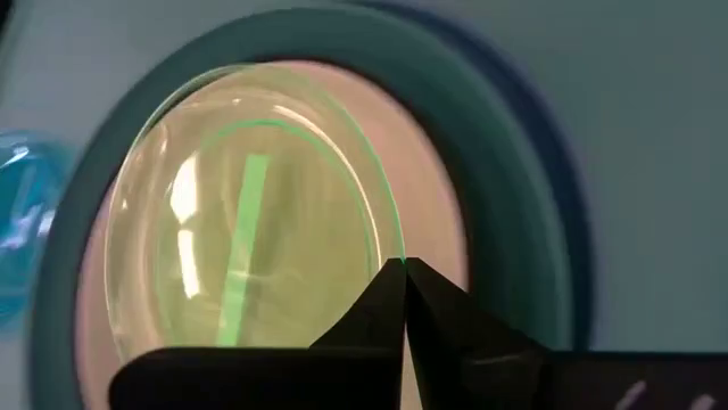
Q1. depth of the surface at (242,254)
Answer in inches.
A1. 6.3 inches

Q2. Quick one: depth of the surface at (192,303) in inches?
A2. 6.5 inches

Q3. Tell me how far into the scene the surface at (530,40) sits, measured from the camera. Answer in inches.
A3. 6.2 inches

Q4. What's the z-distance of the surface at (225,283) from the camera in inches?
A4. 6.3 inches

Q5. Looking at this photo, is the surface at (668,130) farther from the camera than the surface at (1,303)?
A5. nope

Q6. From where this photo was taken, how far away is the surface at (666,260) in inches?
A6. 5.0 inches

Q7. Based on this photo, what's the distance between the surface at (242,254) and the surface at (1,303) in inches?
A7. 9.3 inches

